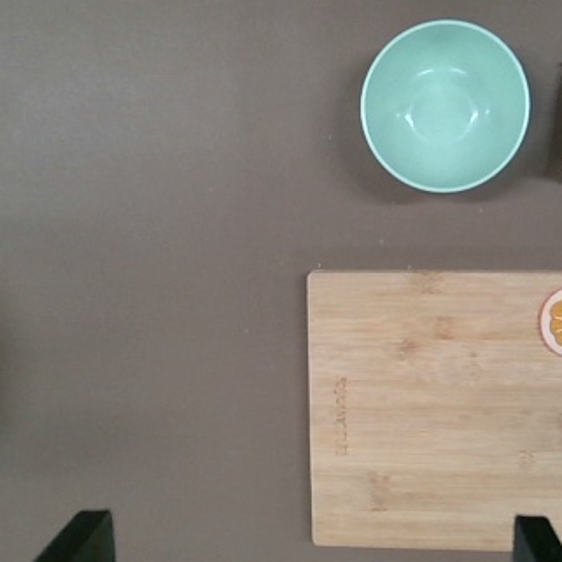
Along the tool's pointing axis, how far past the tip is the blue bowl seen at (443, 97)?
384 millimeters.
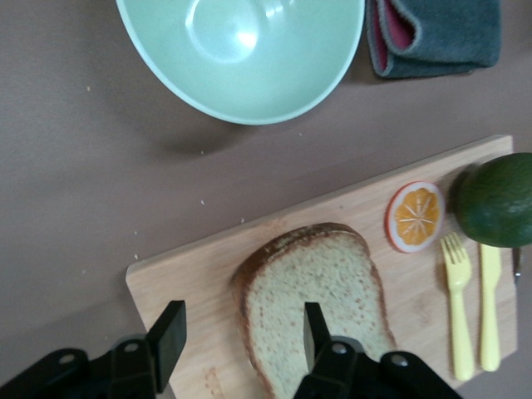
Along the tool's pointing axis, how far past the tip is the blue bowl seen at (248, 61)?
51 millimeters.
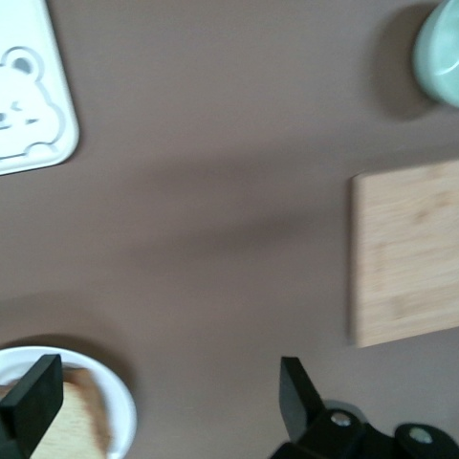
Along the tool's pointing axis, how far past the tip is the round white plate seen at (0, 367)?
243 millimeters.
